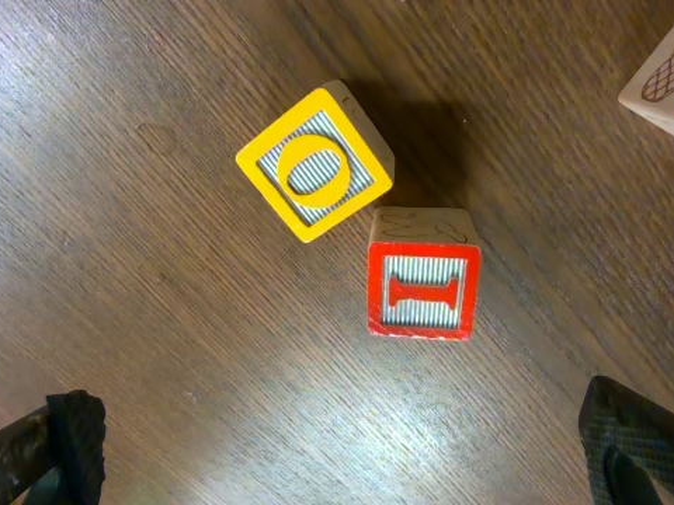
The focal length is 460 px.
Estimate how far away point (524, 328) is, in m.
0.16
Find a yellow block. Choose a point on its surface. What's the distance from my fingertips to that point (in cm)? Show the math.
Where the fingertips would meet: pixel (322, 414), depth ≈ 9.5 cm
Yellow block: pixel (337, 133), depth ≈ 11.3 cm
Ahead = object depth - fingertip depth = 11.3 - 9.5 = 1.8 cm
Right of the fingertips ≈ 0.4 cm
Down from the fingertips ≈ -6.3 cm
Straight-line distance = √(ahead² + right² + down²) = √(1.8² + 0.4² + (-6.3)²) = 6.6 cm
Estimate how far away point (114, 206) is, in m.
0.17
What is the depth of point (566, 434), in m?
0.17
